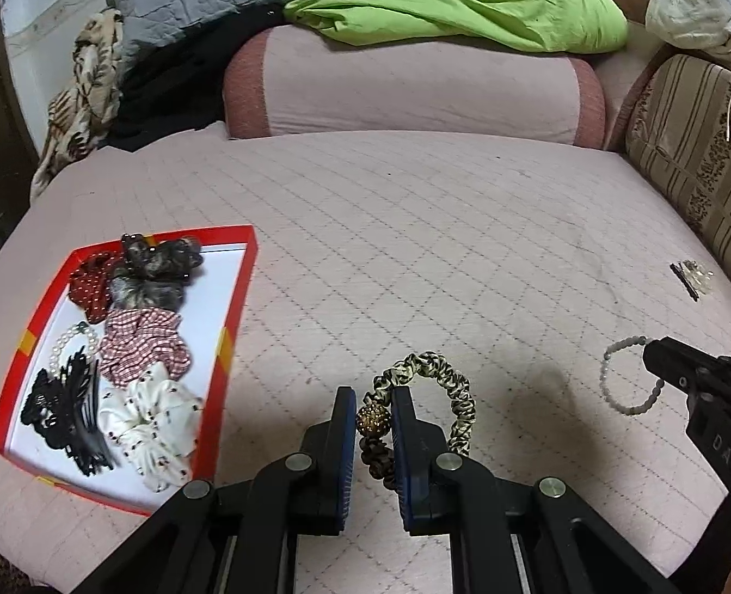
In terms of distance to the camera, which is greater: pixel (x=332, y=88) or pixel (x=353, y=358)?
A. pixel (x=332, y=88)
B. pixel (x=353, y=358)
Answer: A. pixel (x=332, y=88)
In terms of distance to the camera, which is greater: pixel (x=209, y=401) or pixel (x=191, y=447)?
A. pixel (x=191, y=447)
B. pixel (x=209, y=401)
Answer: B. pixel (x=209, y=401)
In terms of distance to the camera, which is greater: pixel (x=312, y=590) or pixel (x=331, y=239)?
A. pixel (x=331, y=239)
B. pixel (x=312, y=590)
Answer: A. pixel (x=331, y=239)
How far are pixel (x=332, y=88) and pixel (x=312, y=590) from each other?
A. 7.0 centimeters
B. 31.2 centimeters
C. 66.1 centimeters
D. 14.7 centimeters
Answer: C. 66.1 centimeters
